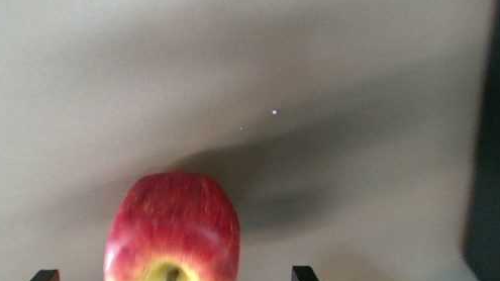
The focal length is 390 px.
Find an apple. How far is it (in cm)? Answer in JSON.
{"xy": [174, 238], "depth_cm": 16.9}
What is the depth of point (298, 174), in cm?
22.4
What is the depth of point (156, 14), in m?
0.194
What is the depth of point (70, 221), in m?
0.236
